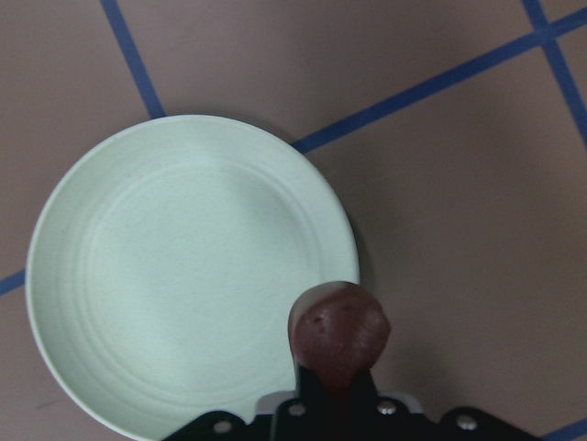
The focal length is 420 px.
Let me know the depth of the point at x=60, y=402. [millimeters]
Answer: 283 mm
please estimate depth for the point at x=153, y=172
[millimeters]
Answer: 268 mm
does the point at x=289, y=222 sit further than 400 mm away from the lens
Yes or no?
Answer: no
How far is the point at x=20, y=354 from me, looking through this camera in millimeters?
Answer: 284 mm
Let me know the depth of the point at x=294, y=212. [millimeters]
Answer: 266 mm
